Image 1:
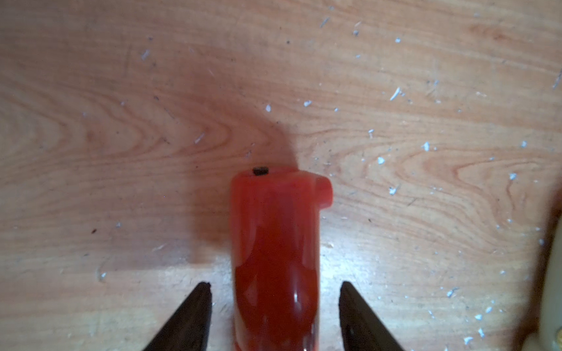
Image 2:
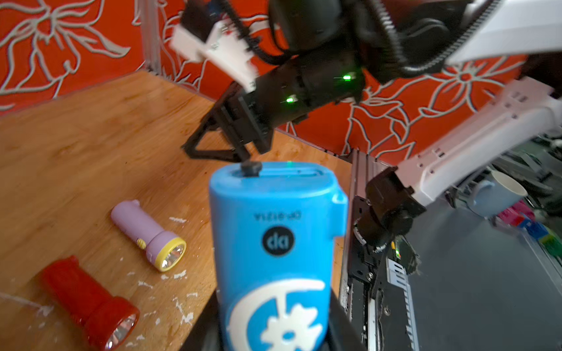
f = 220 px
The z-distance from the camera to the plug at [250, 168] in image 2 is 69 mm.
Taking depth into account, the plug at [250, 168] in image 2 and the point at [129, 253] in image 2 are 349 mm apart.
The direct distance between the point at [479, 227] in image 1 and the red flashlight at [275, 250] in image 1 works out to 139 mm.
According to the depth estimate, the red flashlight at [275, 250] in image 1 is 76 mm from the camera.
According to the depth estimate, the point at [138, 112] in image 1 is 88 mm from the camera.
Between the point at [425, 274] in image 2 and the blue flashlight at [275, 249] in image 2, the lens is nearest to the blue flashlight at [275, 249] in image 2.
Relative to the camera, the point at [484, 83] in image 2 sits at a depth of 542 mm.
